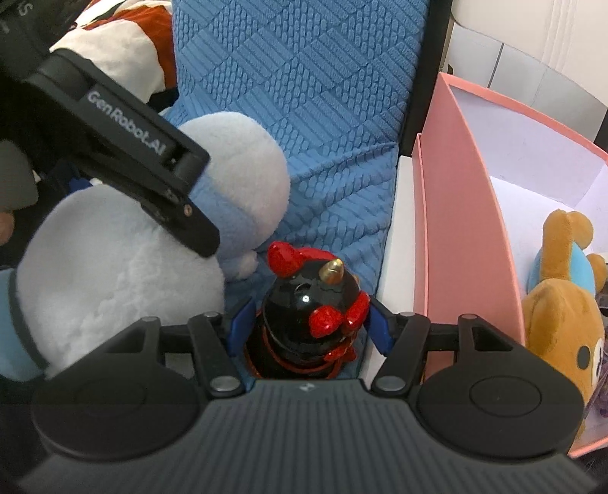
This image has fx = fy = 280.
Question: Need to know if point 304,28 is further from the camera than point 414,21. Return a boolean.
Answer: True

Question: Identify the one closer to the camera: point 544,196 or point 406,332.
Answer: point 406,332

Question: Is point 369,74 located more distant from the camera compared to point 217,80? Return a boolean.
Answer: False

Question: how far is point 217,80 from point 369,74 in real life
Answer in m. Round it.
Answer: 0.22

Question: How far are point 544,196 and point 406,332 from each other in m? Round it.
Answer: 0.41

